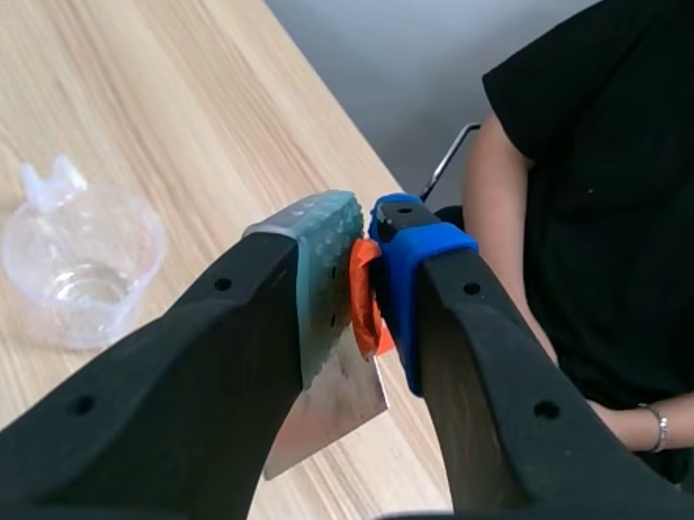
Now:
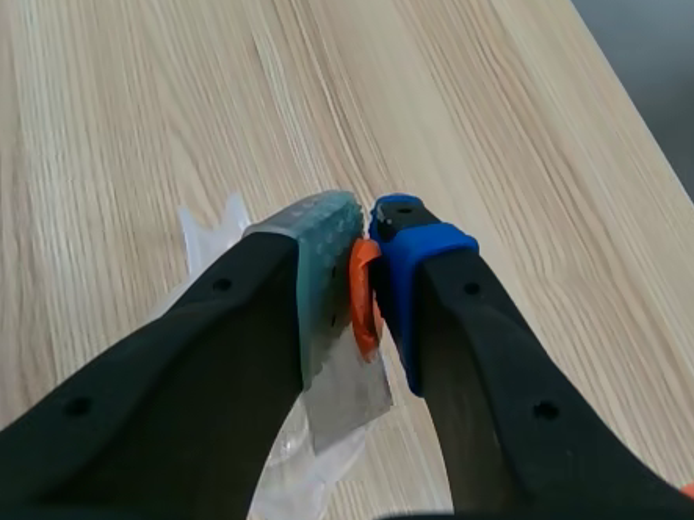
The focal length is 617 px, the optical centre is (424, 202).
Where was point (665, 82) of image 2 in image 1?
[397, 113]
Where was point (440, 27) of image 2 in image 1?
[202, 67]
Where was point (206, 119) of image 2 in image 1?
[27, 132]
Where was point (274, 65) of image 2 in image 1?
[77, 95]
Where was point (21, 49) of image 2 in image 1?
out of view
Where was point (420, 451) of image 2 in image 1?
hidden
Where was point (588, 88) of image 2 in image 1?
[311, 102]
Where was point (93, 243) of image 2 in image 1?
out of view
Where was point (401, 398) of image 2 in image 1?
hidden
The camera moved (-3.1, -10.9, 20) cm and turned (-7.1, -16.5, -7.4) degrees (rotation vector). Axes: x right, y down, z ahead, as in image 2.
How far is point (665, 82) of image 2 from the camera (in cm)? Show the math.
In image 1: (397, 113)
Lens distortion: small
With the camera's turn undone = (397, 113) rotated by (7.1, 16.5, 7.4) degrees = (597, 38)
Shift in x = 597 − 665 = -68 px
Pixels from centre = 597 − 424 = 173 px
Depth = (focal length × move right − pixels from centre × move ahead) / shift = (617 × (-3.1) − 173 × 20) / (-68) = (-1912.7 − 3460) / (-68) = -5372.7 / (-68) = 79.0 cm
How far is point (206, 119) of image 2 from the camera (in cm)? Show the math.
In image 1: (27, 132)
Lens distortion: small
With the camera's turn undone = (27, 132) rotated by (7.1, 16.5, 7.4) degrees = (253, 31)
Shift in y = 31 − 119 = -88 px
Pixels from centre = 31 − 202 = -171 px
Depth = (focal length × move down − pixels from centre × move ahead) / shift = (617 × (-10.9) − (-171) × 20) / (-88) = (-6725.3 − (-3420)) / (-88) = -3305.3 / (-88) = 37.6 cm
